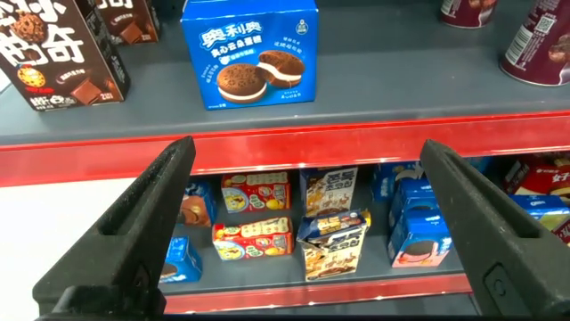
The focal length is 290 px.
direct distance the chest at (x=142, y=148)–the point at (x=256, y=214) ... Not visible
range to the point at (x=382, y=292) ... 57.9 cm
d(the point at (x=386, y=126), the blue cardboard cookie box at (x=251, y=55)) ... 14.1 cm
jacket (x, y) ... No jacket in view
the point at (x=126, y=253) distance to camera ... 7.4 cm
